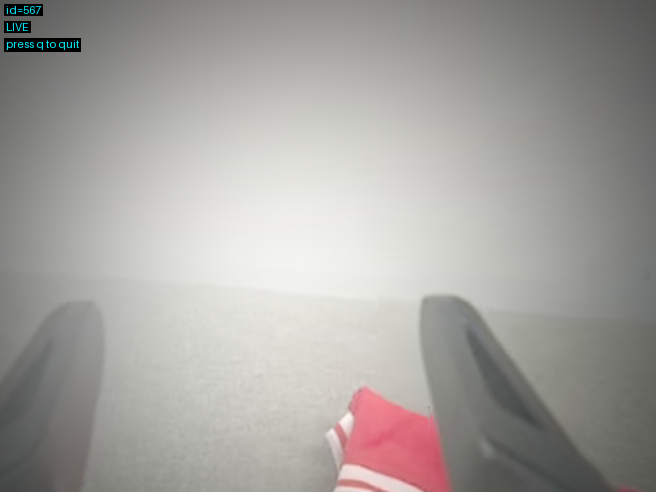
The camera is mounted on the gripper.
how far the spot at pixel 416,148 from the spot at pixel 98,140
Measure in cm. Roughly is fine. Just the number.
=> 28
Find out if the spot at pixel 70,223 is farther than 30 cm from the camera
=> yes
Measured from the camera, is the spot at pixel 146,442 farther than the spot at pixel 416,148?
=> no
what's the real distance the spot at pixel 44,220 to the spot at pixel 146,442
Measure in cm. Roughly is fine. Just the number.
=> 39
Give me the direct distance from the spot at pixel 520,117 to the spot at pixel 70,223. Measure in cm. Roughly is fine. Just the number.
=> 41
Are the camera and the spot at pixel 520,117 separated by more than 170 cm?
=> no
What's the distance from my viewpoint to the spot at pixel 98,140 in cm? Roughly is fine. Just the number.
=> 66
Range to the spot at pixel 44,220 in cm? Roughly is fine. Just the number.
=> 69
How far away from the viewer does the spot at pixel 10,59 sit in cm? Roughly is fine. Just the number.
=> 62
